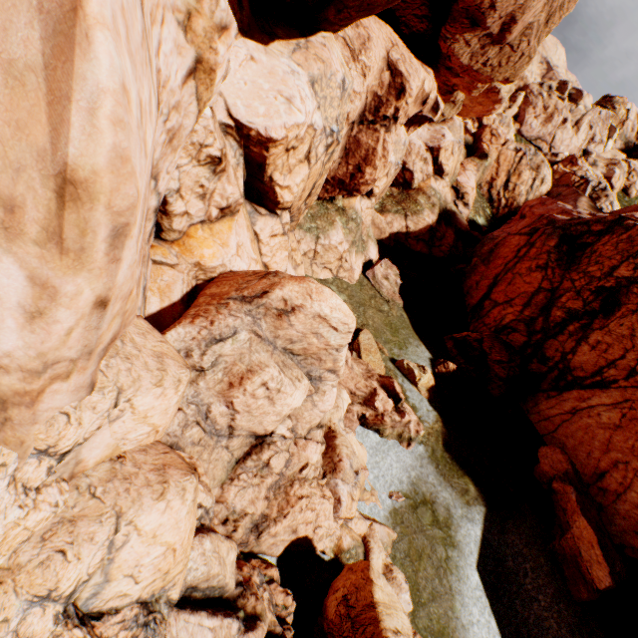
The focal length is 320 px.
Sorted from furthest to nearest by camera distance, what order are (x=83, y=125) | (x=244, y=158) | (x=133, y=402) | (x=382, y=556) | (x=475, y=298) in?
(x=475, y=298)
(x=382, y=556)
(x=244, y=158)
(x=133, y=402)
(x=83, y=125)

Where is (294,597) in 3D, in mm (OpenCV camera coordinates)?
(-637, 7267, 8320)

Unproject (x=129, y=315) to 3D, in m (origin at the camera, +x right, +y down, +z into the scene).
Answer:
(-2.23, -0.04, 3.74)

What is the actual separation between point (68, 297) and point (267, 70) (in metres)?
10.0

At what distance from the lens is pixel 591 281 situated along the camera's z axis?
61.3 ft

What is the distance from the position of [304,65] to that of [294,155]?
2834 mm

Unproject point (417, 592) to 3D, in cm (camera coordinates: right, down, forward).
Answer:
(321, 895, 1044)

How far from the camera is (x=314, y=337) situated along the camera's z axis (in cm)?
893

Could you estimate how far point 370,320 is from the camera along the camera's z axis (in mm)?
19766

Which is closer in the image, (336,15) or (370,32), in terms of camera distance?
(336,15)

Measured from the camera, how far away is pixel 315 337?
352 inches

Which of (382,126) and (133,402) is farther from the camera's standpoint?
(382,126)

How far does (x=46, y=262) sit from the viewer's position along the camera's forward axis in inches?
92.8

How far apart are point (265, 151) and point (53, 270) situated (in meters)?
8.20

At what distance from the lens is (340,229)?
19.5 metres

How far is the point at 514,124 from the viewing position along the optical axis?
4878cm

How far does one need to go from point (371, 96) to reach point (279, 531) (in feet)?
59.7

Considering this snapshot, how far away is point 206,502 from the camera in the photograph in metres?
5.73

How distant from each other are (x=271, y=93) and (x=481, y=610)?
59.6ft

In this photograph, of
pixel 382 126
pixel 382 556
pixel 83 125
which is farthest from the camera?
pixel 382 126

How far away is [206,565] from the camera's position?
4906 millimetres

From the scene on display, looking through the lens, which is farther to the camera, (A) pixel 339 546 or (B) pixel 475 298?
(B) pixel 475 298

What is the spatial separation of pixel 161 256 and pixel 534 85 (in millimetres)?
65742
